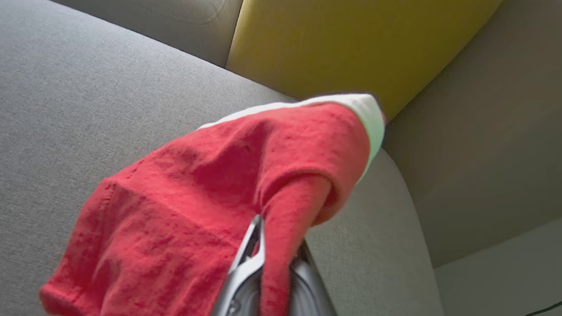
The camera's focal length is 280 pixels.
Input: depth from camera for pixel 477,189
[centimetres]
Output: 39.3 centimetres
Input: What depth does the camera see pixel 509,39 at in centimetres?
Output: 39.2 centimetres
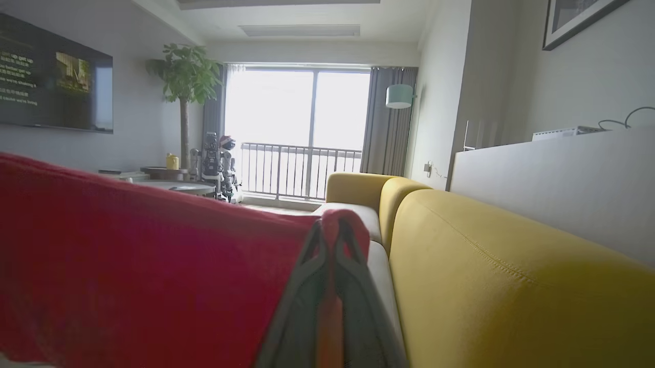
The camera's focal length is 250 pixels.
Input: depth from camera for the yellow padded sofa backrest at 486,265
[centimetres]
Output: 42.7 centimetres
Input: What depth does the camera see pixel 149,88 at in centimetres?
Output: 287.1 centimetres
